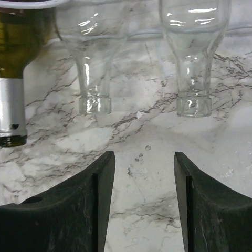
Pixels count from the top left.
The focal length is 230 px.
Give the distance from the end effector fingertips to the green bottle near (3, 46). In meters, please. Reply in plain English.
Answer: Distance from the fingertips to the green bottle near (3, 46): 0.169 m.
